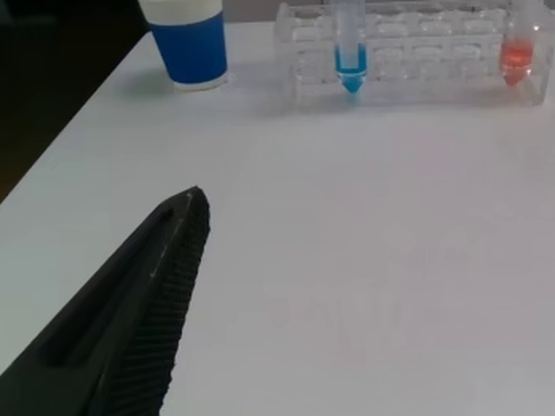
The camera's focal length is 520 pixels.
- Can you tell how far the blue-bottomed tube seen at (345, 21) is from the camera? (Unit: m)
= 0.431
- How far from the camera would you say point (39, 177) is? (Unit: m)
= 0.442
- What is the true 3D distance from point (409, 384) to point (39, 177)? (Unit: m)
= 0.338
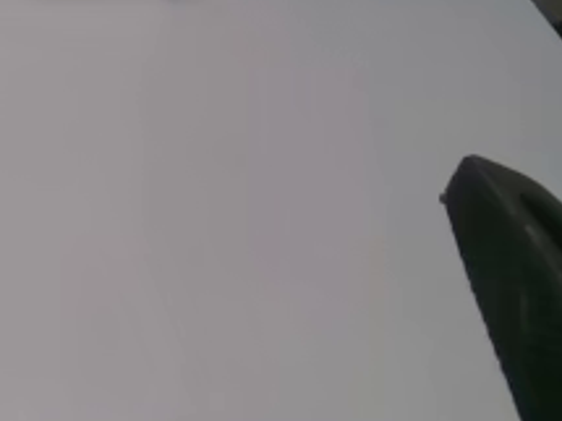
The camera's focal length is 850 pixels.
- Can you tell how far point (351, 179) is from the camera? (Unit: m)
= 0.366
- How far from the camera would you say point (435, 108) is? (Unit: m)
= 0.416
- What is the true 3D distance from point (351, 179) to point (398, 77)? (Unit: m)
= 0.085
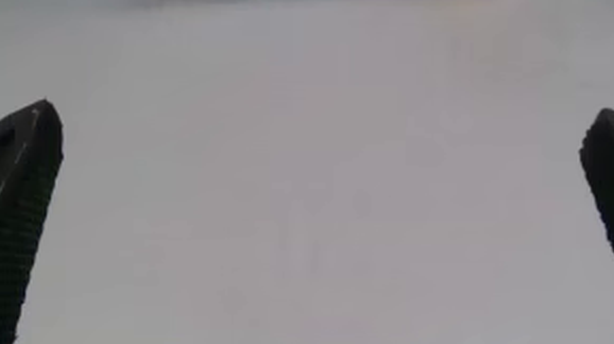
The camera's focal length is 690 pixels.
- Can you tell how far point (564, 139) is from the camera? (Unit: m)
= 0.355
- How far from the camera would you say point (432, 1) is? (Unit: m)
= 0.457
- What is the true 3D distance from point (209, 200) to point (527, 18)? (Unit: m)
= 0.249
